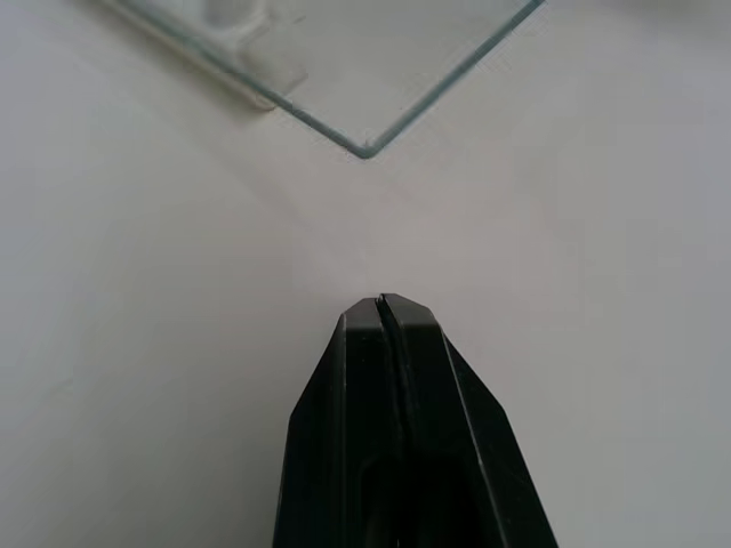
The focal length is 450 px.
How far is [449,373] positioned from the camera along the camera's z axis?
0.067 m

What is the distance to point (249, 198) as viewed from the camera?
0.406 ft

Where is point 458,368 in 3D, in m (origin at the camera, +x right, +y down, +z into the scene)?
(0.015, 0.015, 0.069)

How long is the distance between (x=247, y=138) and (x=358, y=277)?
5.5 cm

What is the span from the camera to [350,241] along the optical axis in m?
0.116

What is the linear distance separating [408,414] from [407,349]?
0.036 ft

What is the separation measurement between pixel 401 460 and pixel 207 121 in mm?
115

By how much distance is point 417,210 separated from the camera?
118mm

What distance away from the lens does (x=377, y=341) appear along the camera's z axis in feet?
0.234

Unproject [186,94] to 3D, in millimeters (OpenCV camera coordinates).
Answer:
(-53, -55, 137)

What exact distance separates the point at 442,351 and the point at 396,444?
1.7 centimetres

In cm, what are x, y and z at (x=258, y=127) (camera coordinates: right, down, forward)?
(-2.9, -4.3, 13.1)

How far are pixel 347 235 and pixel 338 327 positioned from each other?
0.146 feet

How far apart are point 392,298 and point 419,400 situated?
29 millimetres

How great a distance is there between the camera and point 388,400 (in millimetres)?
63

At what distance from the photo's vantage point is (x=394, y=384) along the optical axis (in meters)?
0.065

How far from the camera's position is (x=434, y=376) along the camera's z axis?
2.59 inches

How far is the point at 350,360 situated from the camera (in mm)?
68
